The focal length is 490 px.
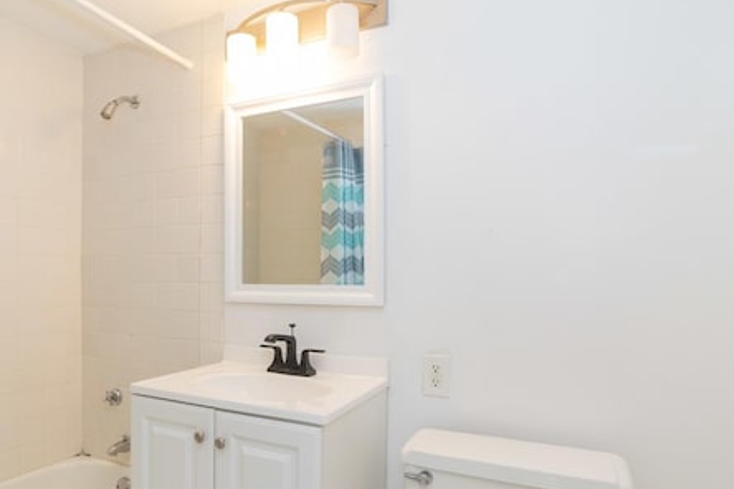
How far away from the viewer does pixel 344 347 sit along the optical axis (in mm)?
1568

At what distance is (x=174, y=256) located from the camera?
185 centimetres

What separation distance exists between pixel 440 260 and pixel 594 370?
1.61 feet

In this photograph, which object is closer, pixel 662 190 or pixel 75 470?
pixel 662 190

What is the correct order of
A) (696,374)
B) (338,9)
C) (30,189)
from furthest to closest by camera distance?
(30,189) → (338,9) → (696,374)

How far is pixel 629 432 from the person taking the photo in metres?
1.30

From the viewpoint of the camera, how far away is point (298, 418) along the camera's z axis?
3.71 ft

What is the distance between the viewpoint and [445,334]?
1.46 meters

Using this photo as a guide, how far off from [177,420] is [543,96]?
4.41 ft

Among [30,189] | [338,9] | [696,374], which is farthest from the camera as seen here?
[30,189]

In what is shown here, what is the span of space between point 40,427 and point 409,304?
162 cm

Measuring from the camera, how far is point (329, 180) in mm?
1626

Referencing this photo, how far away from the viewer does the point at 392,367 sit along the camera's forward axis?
4.95 ft

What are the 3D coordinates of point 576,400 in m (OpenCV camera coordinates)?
(0.54, 0.42, 1.34)

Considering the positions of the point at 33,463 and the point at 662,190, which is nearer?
the point at 662,190

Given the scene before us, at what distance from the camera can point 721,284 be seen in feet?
4.15

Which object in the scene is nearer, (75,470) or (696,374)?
(696,374)

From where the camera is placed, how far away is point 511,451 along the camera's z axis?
1.24 m

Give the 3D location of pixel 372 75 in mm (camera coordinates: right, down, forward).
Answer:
(8, -527, 1577)

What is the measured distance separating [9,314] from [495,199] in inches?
72.5

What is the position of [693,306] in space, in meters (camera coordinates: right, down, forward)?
(0.78, 0.16, 1.28)

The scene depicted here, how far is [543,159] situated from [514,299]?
392 millimetres

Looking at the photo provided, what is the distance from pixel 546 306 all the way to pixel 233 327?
104cm
